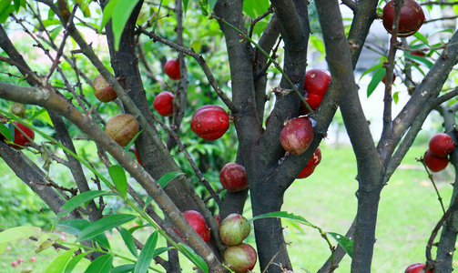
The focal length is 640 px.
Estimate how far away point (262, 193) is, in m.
0.809
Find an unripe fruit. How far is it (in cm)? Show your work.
Position in the image: (297, 135)
Edges: (290, 153), (305, 116)
Span in pixels = √((305 - 290)² + (153 - 116)²) = 40 px
Real span ≈ 4.5 cm
Distance = focal length · real span / span in pixels = 640 · 4.5 / 40 = 72.0 cm
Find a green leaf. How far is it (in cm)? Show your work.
Position in the image: (280, 216)
Edges: (248, 220), (310, 224)
Span in pixels = √((310 - 248)² + (224 - 220)²) = 62 px
Real span ≈ 6.7 cm
Distance = focal length · real span / span in pixels = 640 · 6.7 / 62 = 69.2 cm
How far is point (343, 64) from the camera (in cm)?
58.2
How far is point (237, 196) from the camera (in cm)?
91.0
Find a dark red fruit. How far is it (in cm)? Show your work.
Position in the image: (209, 122)
Edges: (191, 125), (229, 120)
Span in pixels = √((229 - 191)² + (125 - 120)²) = 38 px
Real span ≈ 5.1 cm
Distance = focal length · real span / span in pixels = 640 · 5.1 / 38 = 85.9 cm
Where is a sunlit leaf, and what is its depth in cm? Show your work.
Position in the image: (105, 225)
Edges: (78, 236), (134, 215)
Span in pixels = √((134 - 78)² + (236 - 215)²) = 60 px
Real span ≈ 5.7 cm
Distance = focal length · real span / span in pixels = 640 · 5.7 / 60 = 60.8 cm
